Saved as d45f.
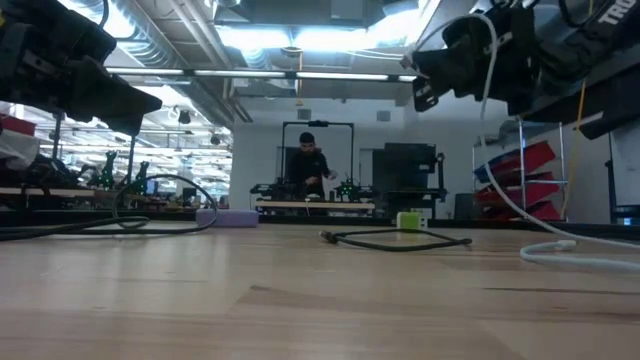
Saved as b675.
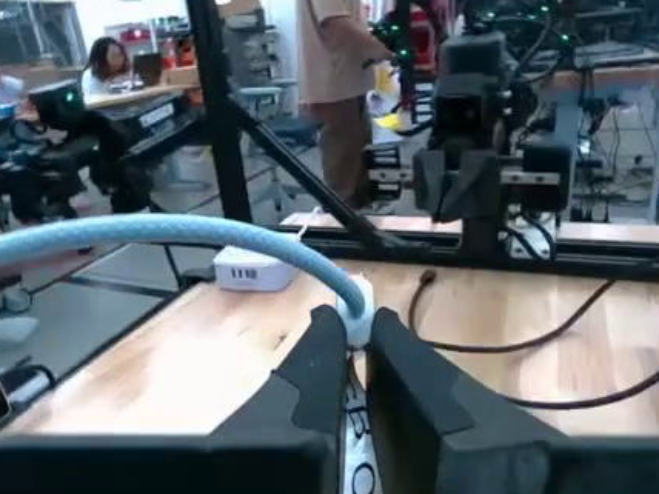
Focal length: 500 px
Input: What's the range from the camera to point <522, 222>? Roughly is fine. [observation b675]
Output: 0.71 m
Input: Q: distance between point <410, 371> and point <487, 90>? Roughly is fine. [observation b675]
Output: 0.42 m
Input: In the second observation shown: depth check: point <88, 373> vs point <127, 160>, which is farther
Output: point <127, 160>
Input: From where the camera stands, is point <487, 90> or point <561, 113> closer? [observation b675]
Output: point <487, 90>
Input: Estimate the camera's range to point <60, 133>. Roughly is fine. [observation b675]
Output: 0.75 m
